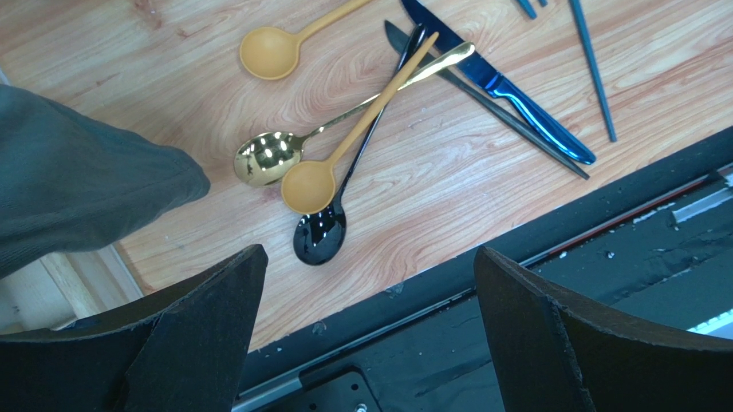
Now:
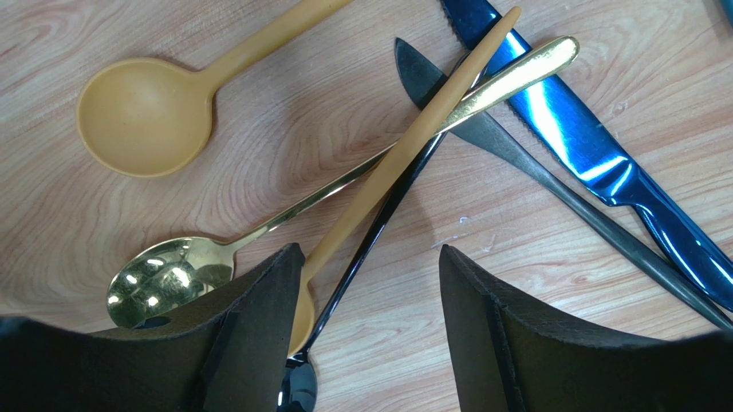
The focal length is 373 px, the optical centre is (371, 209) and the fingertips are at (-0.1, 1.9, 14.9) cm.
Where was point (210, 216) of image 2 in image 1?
[290, 110]
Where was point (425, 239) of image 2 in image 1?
[404, 121]
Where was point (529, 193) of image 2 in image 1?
[456, 93]
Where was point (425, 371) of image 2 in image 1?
[411, 214]
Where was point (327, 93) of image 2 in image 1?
[354, 45]
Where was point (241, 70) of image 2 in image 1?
[313, 34]
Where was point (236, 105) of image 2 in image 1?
[310, 51]
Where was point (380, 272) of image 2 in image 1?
[381, 142]
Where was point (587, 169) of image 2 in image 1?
[482, 81]
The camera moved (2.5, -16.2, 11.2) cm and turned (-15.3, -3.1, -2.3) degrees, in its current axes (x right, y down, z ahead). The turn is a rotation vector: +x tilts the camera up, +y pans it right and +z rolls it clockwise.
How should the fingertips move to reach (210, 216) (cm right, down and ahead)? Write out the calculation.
Same point in image 1: (290, 110)
Lens distortion: small
Without the rotation = (290, 110) rotated by (15.3, 3.1, 2.3) degrees = (309, -9)
Shift in y = -9 - 216 = -225 px
Pixels from centre = -9 - 209 = -218 px
Depth = (focal length · move down - pixels from centre · move ahead) / shift = (373 · (-16.2) - (-218) · 11.2) / (-225) = (-6042.6 - (-2441.6)) / (-225) = -3601 / (-225) = 16.0 cm
Right of the camera = (x - centre x) · depth / focal length = (210 - 371) · 16.0 / 373 = -6.9 cm
Down from the camera = (y - centre y) · depth / focal length = (216 - 209) · 16.0 / 373 = 0.3 cm
From the fingertips = (right, down, depth) - fingertips = (-6.9, 0.3, 16.0) - (-0.1, 1.9, 14.9) = (-6.8, -1.6, 1.1) cm
Between the fingers? no
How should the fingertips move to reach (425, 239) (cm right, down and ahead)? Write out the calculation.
Same point in image 1: (404, 121)
Lens distortion: small
Without the rotation = (404, 121) rotated by (15.3, 3.1, 2.3) degrees = (435, 7)
Shift in y = 7 - 239 = -232 px
Pixels from centre = 7 - 209 = -202 px
Depth = (focal length · move down - pixels from centre · move ahead) / shift = (373 · (-16.2) - (-202) · 11.2) / (-232) = (-6042.6 - (-2262.4)) / (-232) = -3780.2 / (-232) = 16.3 cm
Right of the camera = (x - centre x) · depth / focal length = (425 - 371) · 16.3 / 373 = 2.4 cm
Down from the camera = (y - centre y) · depth / focal length = (239 - 209) · 16.3 / 373 = 1.3 cm
From the fingertips = (right, down, depth) - fingertips = (2.4, 1.3, 16.3) - (-0.1, 1.9, 14.9) = (2.5, -0.6, 1.4) cm
Between the fingers? maybe
